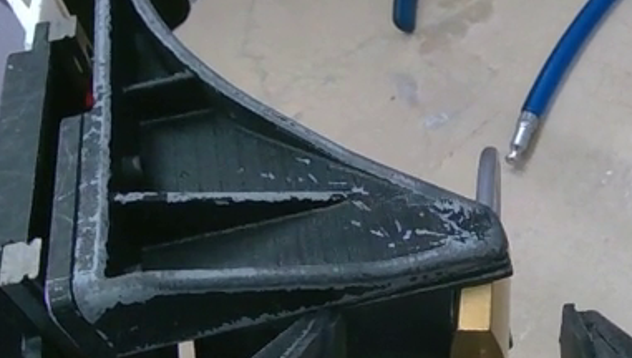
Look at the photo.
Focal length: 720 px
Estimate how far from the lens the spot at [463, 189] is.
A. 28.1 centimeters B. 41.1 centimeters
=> B.
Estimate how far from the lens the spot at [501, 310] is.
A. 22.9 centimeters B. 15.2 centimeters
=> B.
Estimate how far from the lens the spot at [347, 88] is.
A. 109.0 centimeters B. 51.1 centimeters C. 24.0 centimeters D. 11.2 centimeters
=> B.
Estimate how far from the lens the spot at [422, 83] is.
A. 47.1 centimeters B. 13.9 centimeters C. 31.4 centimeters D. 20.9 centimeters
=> A.
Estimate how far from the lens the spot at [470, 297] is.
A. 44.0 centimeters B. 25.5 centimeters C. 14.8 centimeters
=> C.
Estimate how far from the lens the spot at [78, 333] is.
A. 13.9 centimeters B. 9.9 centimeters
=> A.
